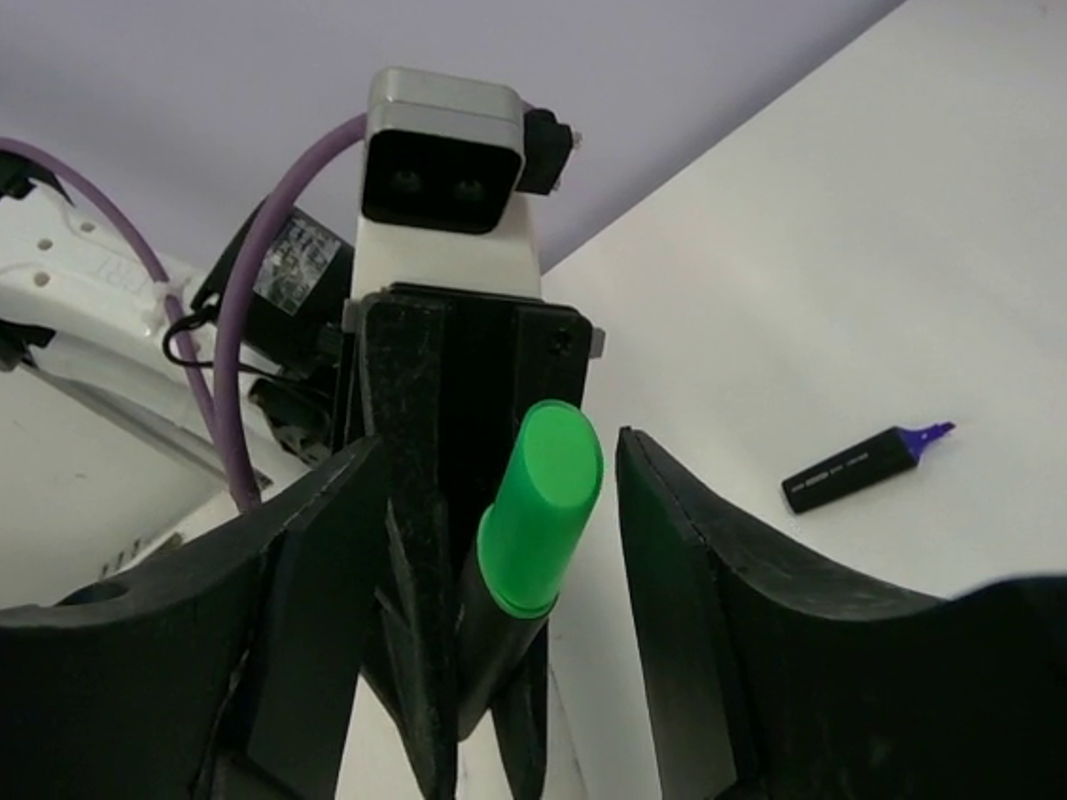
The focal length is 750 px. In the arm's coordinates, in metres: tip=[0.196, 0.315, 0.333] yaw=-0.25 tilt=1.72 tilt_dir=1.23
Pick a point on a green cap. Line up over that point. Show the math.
Green cap: pixel (540, 507)
Going straight down, the gripper lands: below the image
Error right in the image ≈ 0.011 m
Error up in the image ≈ -0.022 m (as if seen from straight overhead; perspective puts the point's pixel above the landing spot)
Image right, in the arm's axes = (cos(yaw), sin(yaw)) = (cos(-0.25), sin(-0.25)) = (0.969, -0.247)
Image up, in the arm's axes = (-sin(yaw), cos(yaw)) = (0.247, 0.969)
Move = error right × image right + error up × image up = 0.011 × (0.969, -0.247) + (-0.022) × (0.247, 0.969) = (0.005, -0.024) m
Goal = tip + move = (0.196, 0.315) + (0.005, -0.024) = (0.201, 0.291) m
Length of the move = √(0.005² + (-0.024)²) = 0.025 m
Lined up before the move (within 0.02 m)? 0.025 ≥ 0.02, so no
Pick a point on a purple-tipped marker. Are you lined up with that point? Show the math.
Purple-tipped marker: pixel (865, 460)
Going straight down, the gripper lands: below the image
Error right in the image ≈ 0.048 m
Error up in the image ≈ 0.181 m
Image right, in the arm's axes = (cos(yaw), sin(yaw)) = (cos(-0.25), sin(-0.25)) = (0.969, -0.247)
Image up, in the arm's axes = (-sin(yaw), cos(yaw)) = (0.247, 0.969)
Move = error right × image right + error up × image up = 0.048 × (0.969, -0.247) + 0.181 × (0.247, 0.969) = (0.091, 0.164) m
Goal = tip + move = (0.196, 0.315) + (0.091, 0.164) = (0.287, 0.479) m
Length of the move = √(0.091² + 0.164²) = 0.188 m
Lined up (within 0.02 m)? 0.188 ≥ 0.02, so no
